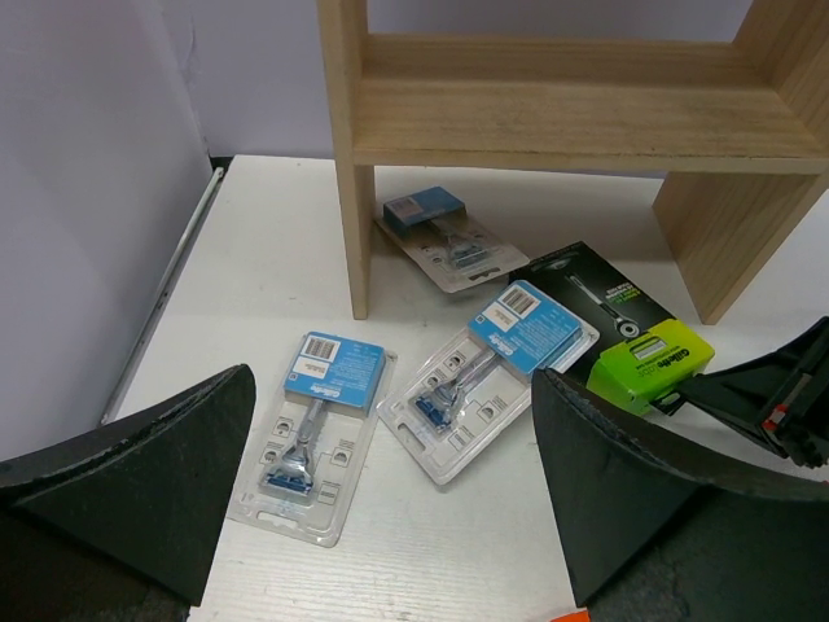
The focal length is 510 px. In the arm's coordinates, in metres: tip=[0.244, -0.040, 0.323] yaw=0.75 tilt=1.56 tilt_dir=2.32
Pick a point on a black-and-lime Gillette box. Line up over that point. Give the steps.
Black-and-lime Gillette box: pixel (645, 350)
Going straight down, the gripper lands at: (397, 590)
Error right in the image ~ 0.214 m
Error up in the image ~ 0.183 m
Image right, in the arm's axes = (cos(yaw), sin(yaw)) = (cos(0.75), sin(0.75)) = (0.732, 0.682)
Image up, in the arm's axes = (-sin(yaw), cos(yaw)) = (-0.682, 0.732)
Move = error right * image right + error up * image up = 0.214 * (0.732, 0.682) + 0.183 * (-0.682, 0.732) = (0.032, 0.280) m
Target = tip + move = (0.244, -0.040) + (0.032, 0.280) = (0.276, 0.240) m
Length of the move = sqrt(0.032**2 + 0.280**2) = 0.282 m
Lined up already (within 0.02 m)? 0.282 >= 0.02, so no
